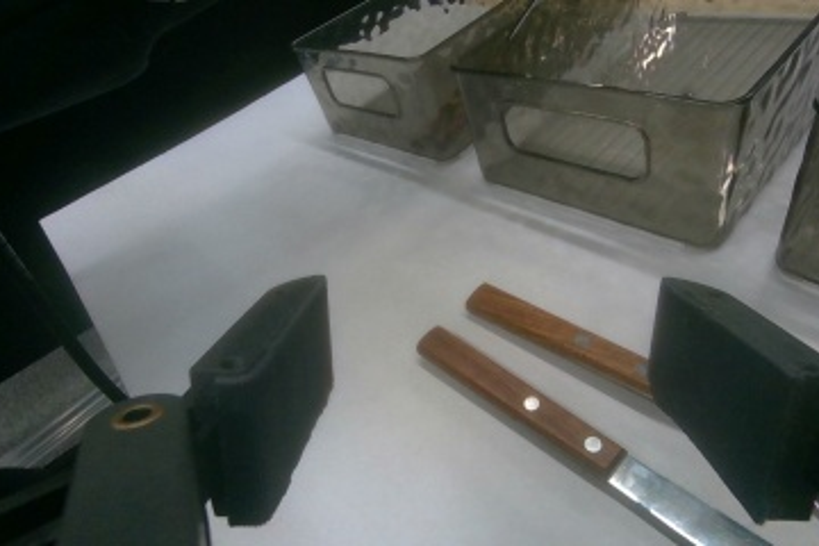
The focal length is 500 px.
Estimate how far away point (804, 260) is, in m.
0.20
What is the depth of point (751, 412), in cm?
7.1
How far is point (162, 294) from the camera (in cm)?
32.3
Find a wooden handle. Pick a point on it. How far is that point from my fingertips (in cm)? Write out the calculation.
Where the fingertips would meet: at (484, 302), depth ≈ 11.2 cm
Wooden handle: at (447, 351), depth ≈ 21.8 cm
Forward = object depth − fingertip depth = 21.8 − 11.2 = 10.6 cm
Right of the fingertips ≈ -0.8 cm
Down from the fingertips ≈ 2.8 cm
Distance = √(forward² + right² + down²) = √(10.6² + (-0.8)² + 2.8²) = 11.0 cm
